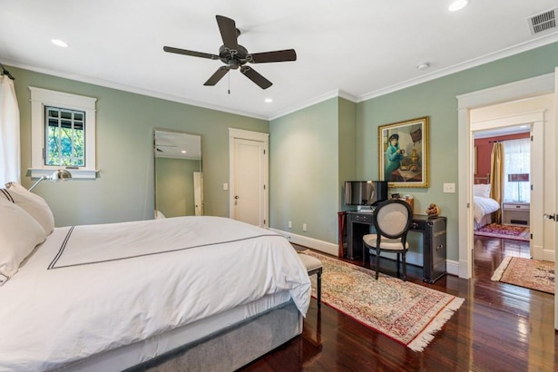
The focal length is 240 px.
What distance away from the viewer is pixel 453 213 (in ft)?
10.2

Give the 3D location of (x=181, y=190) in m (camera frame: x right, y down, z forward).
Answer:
(-1.68, 0.07, 4.14)

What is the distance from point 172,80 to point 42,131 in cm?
180

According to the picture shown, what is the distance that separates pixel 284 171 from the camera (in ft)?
16.3

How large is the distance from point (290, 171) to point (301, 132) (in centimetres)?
82

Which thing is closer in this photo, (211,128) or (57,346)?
(57,346)

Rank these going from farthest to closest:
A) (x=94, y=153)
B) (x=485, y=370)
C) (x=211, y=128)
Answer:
1. (x=211, y=128)
2. (x=94, y=153)
3. (x=485, y=370)

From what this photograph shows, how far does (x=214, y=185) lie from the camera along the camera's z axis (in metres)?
4.55

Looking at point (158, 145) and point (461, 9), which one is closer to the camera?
point (461, 9)

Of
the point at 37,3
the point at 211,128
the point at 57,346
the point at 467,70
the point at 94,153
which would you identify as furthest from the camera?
the point at 211,128

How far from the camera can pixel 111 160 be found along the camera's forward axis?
359 centimetres

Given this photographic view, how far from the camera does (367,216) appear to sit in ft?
11.3

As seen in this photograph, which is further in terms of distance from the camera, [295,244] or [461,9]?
[295,244]

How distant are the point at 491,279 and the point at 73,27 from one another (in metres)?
5.37

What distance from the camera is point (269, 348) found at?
5.52ft

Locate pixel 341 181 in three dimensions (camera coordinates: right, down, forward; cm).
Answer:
(105, -8, 394)

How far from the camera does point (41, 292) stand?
3.37 feet

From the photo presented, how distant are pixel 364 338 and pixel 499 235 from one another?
5435 mm

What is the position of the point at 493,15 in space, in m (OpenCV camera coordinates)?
(1.91, -1.52, 2.07)

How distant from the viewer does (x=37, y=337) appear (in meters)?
0.96

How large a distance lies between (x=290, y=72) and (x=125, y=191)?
9.99ft

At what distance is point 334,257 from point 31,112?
4645mm

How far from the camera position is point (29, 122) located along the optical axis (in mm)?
3088
